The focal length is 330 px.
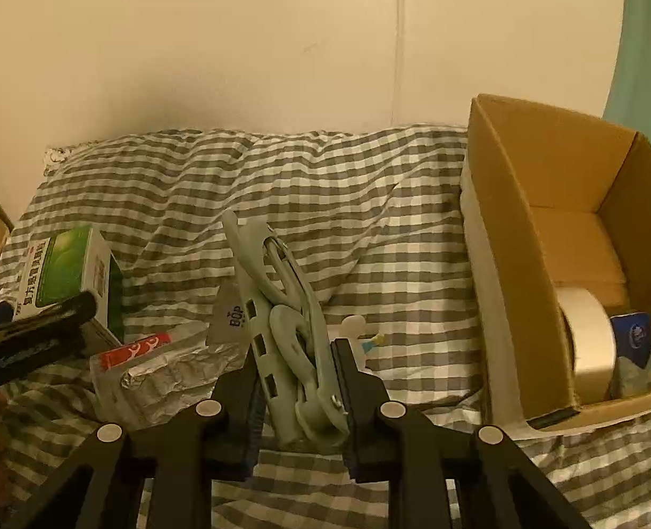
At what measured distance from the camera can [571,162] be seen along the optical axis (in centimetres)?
21.7

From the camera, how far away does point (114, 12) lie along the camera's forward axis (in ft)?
0.808

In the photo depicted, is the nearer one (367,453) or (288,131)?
(367,453)

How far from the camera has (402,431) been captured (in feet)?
0.219

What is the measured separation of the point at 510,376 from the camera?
146 millimetres

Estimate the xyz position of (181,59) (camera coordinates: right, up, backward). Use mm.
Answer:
(-167, 246, -310)

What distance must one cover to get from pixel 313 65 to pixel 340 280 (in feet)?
0.811

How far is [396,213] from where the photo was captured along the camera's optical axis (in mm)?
286

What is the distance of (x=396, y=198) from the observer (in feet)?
0.956

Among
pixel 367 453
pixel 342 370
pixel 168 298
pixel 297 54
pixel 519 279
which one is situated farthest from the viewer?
pixel 297 54

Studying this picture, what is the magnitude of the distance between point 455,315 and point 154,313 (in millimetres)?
246

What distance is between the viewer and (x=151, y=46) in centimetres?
29.0

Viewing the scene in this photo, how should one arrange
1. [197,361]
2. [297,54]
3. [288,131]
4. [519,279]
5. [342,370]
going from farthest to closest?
[288,131], [297,54], [197,361], [519,279], [342,370]

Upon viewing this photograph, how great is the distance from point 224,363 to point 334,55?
327 millimetres

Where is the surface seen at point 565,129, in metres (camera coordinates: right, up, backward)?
(0.196, 0.107, -0.196)

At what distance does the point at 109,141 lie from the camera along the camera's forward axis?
0.330 m

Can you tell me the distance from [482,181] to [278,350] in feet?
0.566

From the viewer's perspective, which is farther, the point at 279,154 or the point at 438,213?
the point at 279,154

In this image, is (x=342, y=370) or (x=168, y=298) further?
(x=168, y=298)

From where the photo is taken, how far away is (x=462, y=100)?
0.340 meters

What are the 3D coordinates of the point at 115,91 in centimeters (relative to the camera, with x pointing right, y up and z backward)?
(-27.7, 23.5, -32.9)

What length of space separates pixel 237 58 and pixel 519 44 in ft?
1.100
